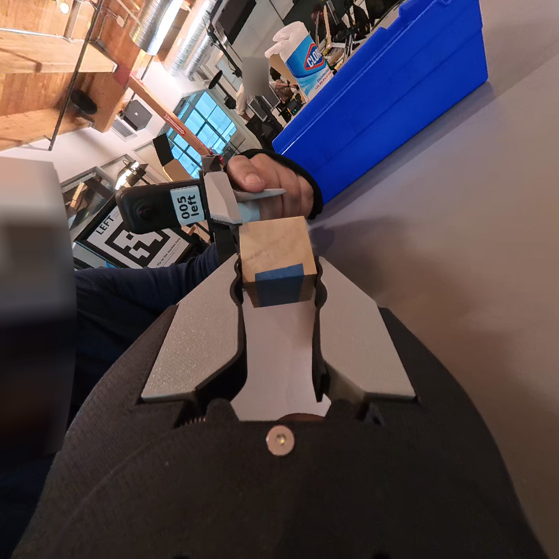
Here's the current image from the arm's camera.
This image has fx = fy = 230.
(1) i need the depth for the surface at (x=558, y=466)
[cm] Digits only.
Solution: 8.9
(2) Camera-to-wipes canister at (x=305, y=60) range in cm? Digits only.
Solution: 60.4
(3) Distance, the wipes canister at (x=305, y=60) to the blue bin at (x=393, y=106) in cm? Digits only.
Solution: 48.7
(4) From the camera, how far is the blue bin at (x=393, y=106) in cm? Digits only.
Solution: 27.9
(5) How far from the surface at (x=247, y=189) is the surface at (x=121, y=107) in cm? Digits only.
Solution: 635.3
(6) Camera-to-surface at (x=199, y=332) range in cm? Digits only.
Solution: 8.1
